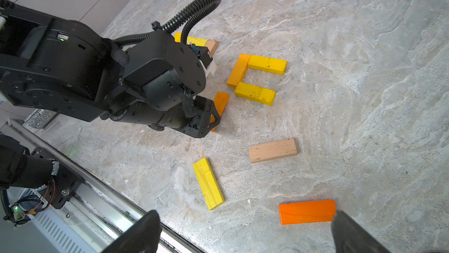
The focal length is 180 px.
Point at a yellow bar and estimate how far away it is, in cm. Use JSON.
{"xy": [270, 65], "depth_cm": 41.4}
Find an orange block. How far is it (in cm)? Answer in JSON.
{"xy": [315, 211], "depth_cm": 28.5}
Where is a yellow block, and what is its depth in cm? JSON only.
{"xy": [209, 187], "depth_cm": 33.0}
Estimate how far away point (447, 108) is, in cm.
31.6
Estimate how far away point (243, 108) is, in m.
0.398
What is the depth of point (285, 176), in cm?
32.5
